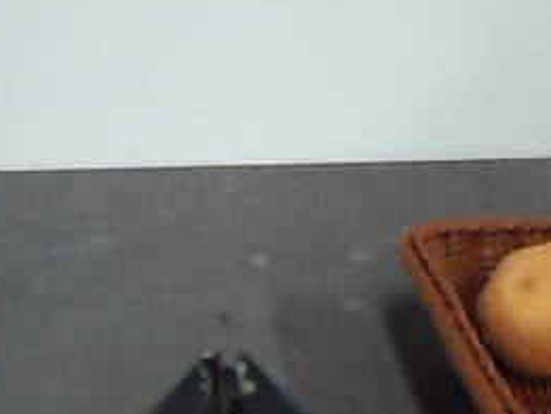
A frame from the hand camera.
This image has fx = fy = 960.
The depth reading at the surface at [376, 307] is 554 mm.
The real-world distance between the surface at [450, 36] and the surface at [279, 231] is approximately 237 mm.
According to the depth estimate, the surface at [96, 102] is 761 mm from the camera.
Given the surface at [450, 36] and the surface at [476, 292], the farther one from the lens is the surface at [450, 36].
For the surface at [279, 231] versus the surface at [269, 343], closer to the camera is the surface at [269, 343].
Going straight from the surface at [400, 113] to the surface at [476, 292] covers 319 mm.
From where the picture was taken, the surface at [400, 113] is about 797 mm away.
